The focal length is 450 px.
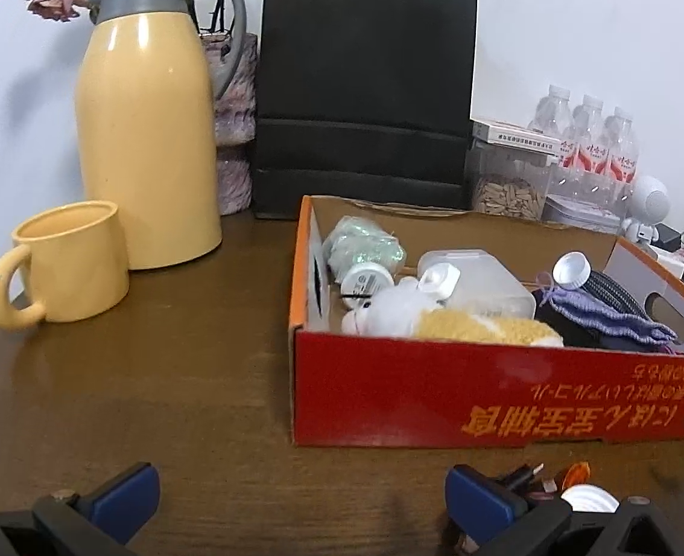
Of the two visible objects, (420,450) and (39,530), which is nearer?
(39,530)

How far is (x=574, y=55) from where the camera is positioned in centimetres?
57.5

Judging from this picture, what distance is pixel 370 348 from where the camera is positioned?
0.190 metres

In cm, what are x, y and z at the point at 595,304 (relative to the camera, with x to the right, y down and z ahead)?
(17.1, 1.1, 26.8)

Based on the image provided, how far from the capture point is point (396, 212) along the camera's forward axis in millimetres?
400

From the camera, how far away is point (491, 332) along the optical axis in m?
0.228

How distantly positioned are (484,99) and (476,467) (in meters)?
0.564

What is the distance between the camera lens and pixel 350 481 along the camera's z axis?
0.201 metres

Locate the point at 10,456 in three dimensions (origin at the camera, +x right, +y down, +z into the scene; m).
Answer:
(-0.187, 0.092, 0.186)

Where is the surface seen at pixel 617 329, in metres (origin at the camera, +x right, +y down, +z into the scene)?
(0.178, 0.024, 0.248)

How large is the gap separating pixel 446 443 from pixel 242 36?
0.379m

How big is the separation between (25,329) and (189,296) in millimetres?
148

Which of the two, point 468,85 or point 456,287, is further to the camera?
point 468,85

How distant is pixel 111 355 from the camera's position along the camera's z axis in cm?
28.1

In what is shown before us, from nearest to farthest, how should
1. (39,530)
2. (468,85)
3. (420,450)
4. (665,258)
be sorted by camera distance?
(39,530) → (420,450) → (468,85) → (665,258)

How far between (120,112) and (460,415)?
359 mm

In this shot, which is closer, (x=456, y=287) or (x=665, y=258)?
(x=456, y=287)

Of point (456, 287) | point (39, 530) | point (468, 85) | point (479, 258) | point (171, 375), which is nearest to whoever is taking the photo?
point (39, 530)

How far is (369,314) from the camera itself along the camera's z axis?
27.8 cm

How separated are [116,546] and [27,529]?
1.04 inches

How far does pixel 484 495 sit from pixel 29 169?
80.6cm

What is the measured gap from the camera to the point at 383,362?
194 millimetres

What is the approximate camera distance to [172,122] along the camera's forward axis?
0.370 meters
